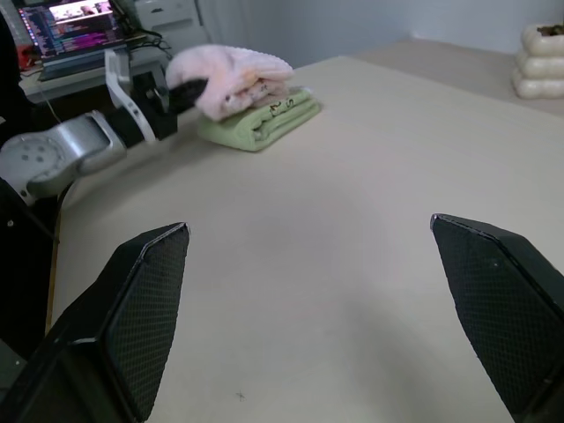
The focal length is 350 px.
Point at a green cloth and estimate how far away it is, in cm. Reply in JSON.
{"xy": [249, 131], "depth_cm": 45.4}
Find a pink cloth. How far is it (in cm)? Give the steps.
Position in the image: (245, 78)
Edges: (166, 75), (286, 92)
Apparent size = √((286 - 166)² + (92 - 75)²) = 121 px
Real size ≈ 16.5 cm
Distance from the camera = focal length × real size / apparent size = 350 × 16.5 / 121 = 47.7 cm
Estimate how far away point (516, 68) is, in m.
0.514
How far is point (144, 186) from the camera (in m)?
0.442
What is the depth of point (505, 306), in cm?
6.9
